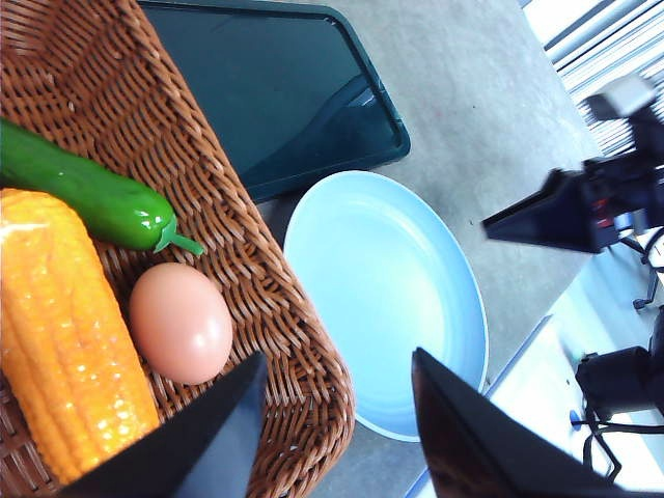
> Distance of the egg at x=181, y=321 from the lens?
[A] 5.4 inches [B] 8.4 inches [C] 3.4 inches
B
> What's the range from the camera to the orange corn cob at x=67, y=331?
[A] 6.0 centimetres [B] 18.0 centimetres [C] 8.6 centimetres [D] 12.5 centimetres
B
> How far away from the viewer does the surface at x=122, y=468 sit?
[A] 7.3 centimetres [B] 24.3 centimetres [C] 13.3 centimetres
A
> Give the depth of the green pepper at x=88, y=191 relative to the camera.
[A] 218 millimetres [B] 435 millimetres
A
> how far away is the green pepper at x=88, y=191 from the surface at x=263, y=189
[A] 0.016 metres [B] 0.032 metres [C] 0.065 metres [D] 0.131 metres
D
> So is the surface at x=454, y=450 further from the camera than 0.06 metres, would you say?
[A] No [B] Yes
B
